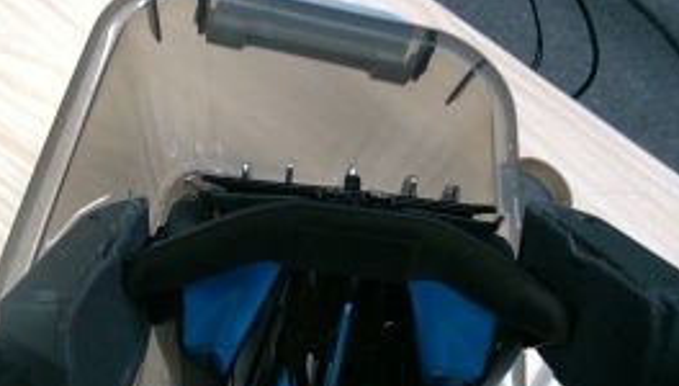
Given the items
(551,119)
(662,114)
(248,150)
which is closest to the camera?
(248,150)

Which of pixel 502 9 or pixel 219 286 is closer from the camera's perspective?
pixel 219 286

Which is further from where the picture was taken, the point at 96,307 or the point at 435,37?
the point at 435,37

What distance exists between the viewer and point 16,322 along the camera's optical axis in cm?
6.1

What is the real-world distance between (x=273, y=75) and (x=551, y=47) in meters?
1.206

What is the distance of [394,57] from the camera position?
0.240m

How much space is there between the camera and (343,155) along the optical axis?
341 mm

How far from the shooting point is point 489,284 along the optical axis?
0.266 feet

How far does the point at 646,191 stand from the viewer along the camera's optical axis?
0.395m

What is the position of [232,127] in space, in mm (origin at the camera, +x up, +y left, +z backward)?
(40, 65, -335)

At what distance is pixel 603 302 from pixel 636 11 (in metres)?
1.582

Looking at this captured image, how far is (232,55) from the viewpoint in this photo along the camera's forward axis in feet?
0.810

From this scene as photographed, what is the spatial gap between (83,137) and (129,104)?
49 mm

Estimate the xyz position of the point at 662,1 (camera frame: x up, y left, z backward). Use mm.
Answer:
(476, -796, -1466)

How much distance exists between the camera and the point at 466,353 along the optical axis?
0.090 meters

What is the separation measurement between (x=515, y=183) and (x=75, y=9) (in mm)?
294

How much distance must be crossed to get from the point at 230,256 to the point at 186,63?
0.617 feet

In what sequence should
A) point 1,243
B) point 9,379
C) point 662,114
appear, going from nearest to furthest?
point 9,379 < point 1,243 < point 662,114

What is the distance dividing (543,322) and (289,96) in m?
0.232

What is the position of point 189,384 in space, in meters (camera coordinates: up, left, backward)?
(-0.032, 0.025, -0.090)

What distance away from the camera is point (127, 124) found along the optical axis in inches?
9.17

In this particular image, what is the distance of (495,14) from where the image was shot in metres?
1.326

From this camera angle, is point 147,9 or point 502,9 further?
point 502,9
